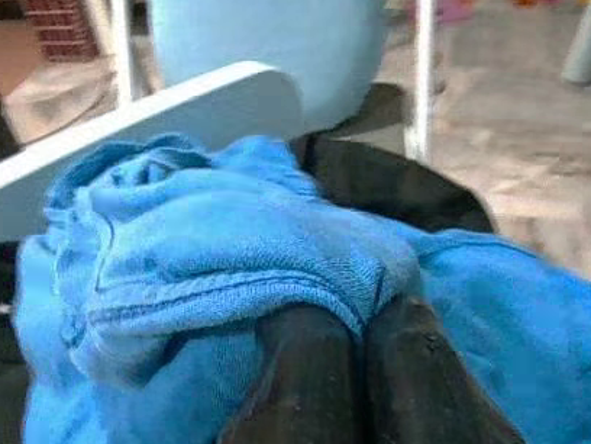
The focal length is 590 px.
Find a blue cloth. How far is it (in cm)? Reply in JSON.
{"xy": [286, 2], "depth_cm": 70.4}
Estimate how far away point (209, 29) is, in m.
0.721
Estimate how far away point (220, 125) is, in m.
0.422
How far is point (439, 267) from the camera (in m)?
0.222
